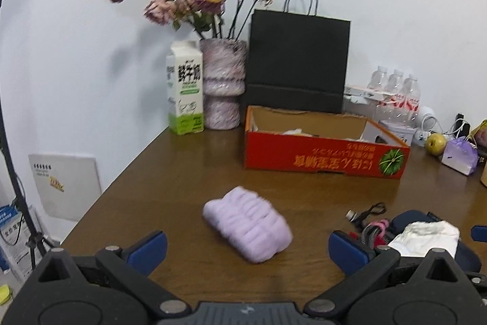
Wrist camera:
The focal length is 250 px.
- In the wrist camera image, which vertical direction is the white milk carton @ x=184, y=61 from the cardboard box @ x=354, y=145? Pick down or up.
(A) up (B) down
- (A) up
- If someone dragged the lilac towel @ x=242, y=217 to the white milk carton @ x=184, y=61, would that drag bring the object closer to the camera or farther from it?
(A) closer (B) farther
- (B) farther
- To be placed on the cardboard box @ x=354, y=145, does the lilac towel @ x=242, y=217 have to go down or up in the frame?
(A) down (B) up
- (B) up
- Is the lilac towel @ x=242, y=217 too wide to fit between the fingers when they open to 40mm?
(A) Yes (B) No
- (A) Yes
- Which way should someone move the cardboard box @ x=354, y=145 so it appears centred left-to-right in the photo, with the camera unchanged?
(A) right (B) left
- (B) left
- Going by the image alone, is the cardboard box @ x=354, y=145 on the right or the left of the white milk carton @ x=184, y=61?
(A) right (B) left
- (A) right
